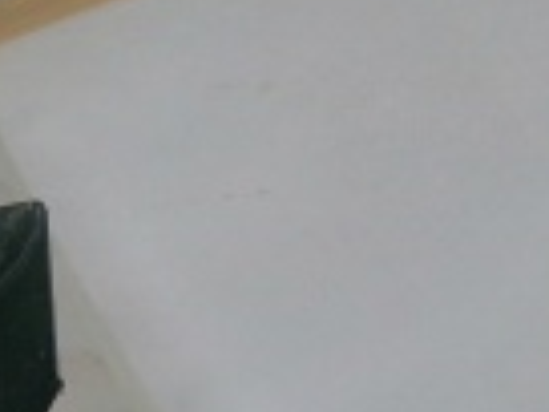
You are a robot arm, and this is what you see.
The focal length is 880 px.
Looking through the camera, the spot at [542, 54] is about 38.3 centimetres away.
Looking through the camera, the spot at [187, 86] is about 39.5 centimetres away.
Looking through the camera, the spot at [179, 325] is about 29.5 centimetres away.
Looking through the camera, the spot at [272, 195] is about 33.6 centimetres away.
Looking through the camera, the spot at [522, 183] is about 32.6 centimetres away.
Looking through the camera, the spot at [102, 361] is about 21.7 centimetres away.
